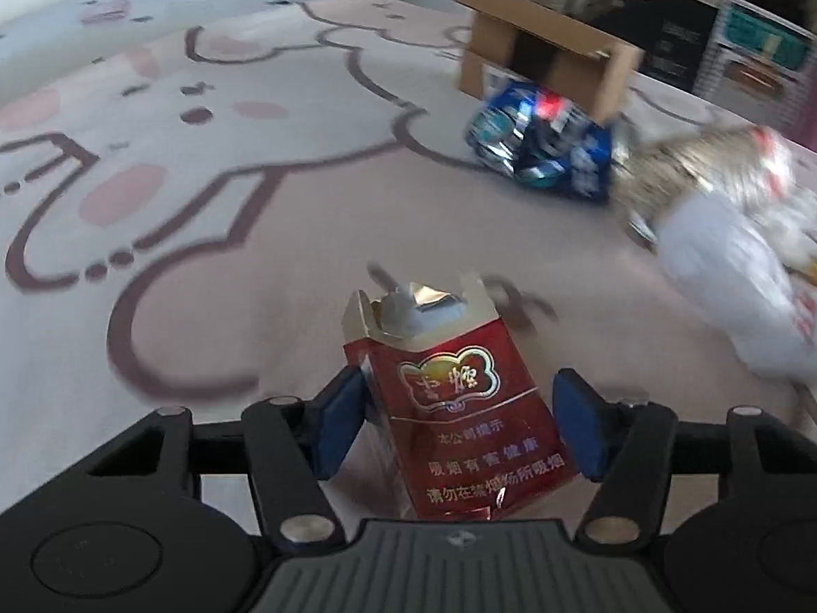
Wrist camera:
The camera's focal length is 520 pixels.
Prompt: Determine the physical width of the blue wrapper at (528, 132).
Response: Around 3.5 inches

